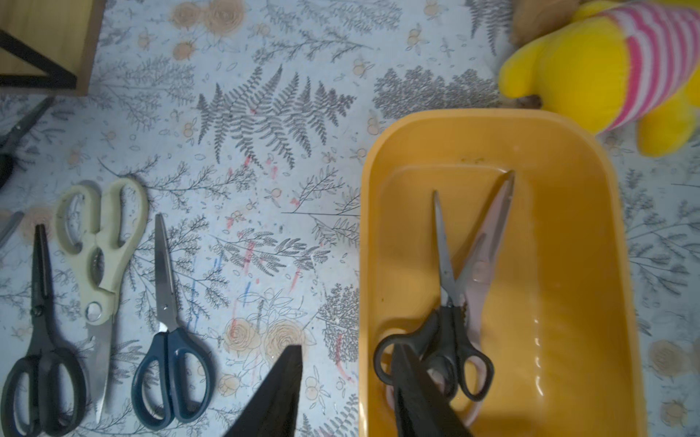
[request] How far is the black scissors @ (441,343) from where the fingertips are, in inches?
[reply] Something like 4.7 in.
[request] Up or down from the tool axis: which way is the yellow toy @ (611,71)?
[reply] For pointing at the yellow toy @ (611,71), the required vertical shift in the end effector's frame is up.
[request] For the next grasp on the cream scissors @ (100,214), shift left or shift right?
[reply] I'd say left.
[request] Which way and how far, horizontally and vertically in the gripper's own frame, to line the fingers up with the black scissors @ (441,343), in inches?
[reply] It's 2.7 in to the right and 2.8 in down in the gripper's frame.
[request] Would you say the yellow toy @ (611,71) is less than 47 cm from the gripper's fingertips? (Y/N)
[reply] Y
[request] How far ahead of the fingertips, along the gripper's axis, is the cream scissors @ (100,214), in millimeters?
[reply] I'd say 137 mm.
